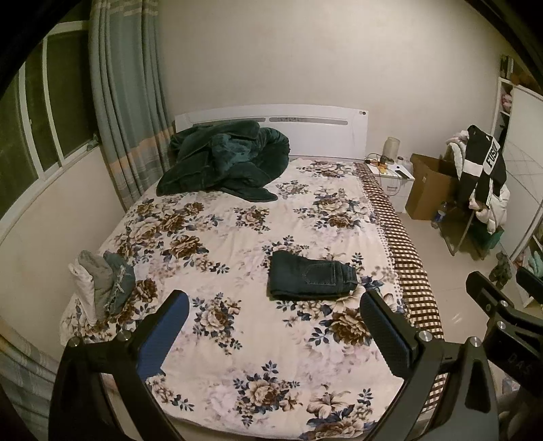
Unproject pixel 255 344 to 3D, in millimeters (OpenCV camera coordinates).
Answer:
(-52, 389, 616)

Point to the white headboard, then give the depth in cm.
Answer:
(305, 125), 167.3 cm

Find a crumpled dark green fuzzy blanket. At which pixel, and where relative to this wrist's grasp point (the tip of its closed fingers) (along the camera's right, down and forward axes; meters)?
[223,159], offset (-0.297, -0.470, 1.093)

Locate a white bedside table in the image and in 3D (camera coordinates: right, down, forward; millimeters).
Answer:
(393,176), at (1094, -468, 1565)

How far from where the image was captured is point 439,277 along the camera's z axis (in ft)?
4.15

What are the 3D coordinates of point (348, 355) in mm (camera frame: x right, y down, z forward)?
(259, 424, 559)

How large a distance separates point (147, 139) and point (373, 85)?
83.30 inches

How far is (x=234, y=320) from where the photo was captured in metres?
0.68

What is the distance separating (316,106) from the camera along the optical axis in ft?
5.17

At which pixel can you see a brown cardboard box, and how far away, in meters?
(427, 186), 1.523 meters

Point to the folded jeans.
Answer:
(310,276)

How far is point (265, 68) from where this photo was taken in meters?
1.41

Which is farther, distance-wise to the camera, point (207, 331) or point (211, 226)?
point (211, 226)

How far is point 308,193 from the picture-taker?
1288 millimetres

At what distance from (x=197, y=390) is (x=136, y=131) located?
1.79 m

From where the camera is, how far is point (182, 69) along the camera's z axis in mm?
1397

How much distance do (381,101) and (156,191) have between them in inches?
83.06

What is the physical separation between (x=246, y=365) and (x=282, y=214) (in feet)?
2.59

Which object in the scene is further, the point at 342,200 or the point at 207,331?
the point at 342,200

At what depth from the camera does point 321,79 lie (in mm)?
1432

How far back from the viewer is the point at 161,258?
35.29 inches

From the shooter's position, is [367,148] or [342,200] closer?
[342,200]
